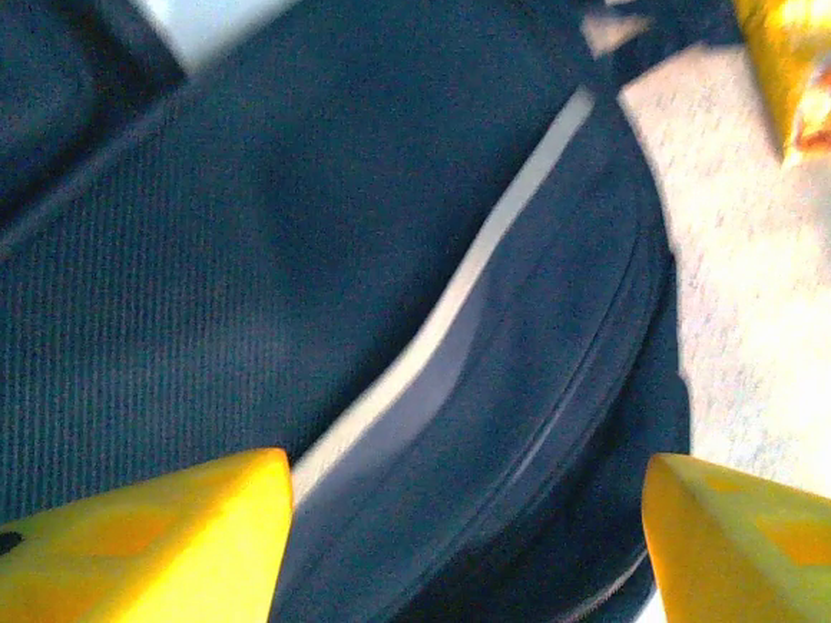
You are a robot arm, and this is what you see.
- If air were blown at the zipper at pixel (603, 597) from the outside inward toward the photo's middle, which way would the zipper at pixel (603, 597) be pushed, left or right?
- Left.
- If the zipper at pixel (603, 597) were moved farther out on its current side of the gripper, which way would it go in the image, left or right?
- Right.
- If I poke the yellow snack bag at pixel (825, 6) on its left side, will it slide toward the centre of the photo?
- No.
